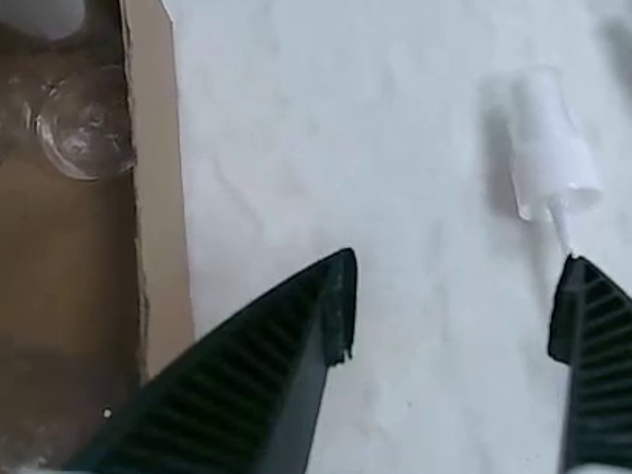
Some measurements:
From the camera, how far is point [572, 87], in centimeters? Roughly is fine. About 22 cm.
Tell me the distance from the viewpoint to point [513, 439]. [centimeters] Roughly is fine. About 19 cm.
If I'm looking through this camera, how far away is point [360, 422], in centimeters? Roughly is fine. About 20 cm.
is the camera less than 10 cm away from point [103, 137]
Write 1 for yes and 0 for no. 0
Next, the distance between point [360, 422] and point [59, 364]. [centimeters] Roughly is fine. About 9 cm.
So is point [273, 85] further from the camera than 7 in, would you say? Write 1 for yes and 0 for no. 1
